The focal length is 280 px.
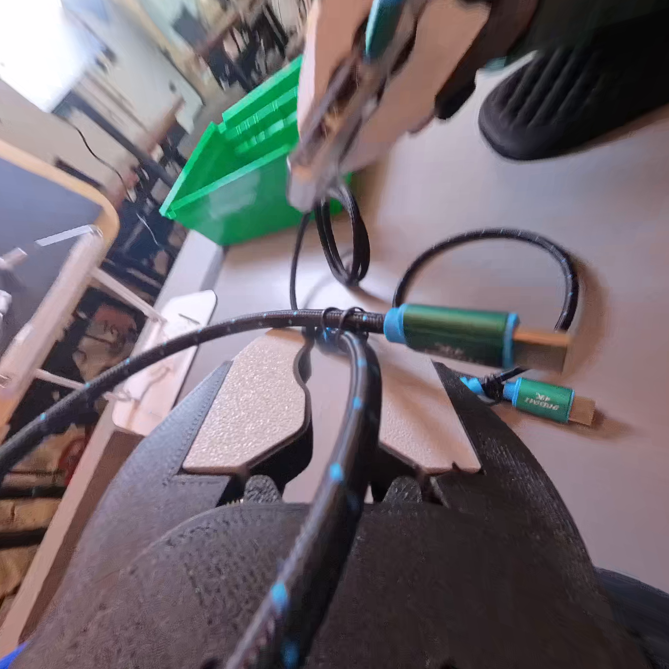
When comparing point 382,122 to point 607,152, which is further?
point 607,152

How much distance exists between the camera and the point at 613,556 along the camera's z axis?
132mm

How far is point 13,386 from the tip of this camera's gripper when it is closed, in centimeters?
33.2

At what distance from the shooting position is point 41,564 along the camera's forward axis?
0.389 metres

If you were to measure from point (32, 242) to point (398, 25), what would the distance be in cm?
41.2

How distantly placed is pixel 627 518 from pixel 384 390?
153mm

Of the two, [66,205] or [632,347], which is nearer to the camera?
[632,347]

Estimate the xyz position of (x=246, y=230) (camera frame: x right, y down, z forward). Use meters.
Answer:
(-0.139, -0.165, 0.442)

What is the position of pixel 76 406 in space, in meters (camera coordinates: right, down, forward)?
(-0.097, 0.027, 0.105)

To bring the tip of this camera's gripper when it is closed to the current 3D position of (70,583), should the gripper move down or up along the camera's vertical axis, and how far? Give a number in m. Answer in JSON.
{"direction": "down", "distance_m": 0.050}

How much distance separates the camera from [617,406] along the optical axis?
0.501 feet

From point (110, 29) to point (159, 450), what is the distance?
6758 millimetres

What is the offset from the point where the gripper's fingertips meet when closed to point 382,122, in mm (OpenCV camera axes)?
(25, -100, 0)

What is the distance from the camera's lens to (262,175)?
1.056ft

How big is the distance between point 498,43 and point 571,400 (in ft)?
0.604

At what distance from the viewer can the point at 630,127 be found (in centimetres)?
21.2

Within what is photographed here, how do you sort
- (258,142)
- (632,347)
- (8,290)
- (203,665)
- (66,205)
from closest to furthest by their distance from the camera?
(203,665)
(632,347)
(8,290)
(66,205)
(258,142)

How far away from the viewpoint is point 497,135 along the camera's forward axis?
260 mm

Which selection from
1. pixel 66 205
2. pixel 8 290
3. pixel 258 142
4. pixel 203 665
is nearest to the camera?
pixel 203 665

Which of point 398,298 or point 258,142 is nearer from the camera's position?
point 398,298

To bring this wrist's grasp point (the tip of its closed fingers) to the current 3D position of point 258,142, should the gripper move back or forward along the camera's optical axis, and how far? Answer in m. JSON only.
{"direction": "forward", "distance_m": 0.357}

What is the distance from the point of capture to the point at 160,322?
0.478 meters

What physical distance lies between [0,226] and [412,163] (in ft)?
1.504

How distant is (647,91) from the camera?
0.201m

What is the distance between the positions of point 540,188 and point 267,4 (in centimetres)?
430.8

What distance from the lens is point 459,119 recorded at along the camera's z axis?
1.041 feet

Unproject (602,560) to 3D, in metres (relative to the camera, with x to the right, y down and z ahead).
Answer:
(0.127, 0.108, 0.133)
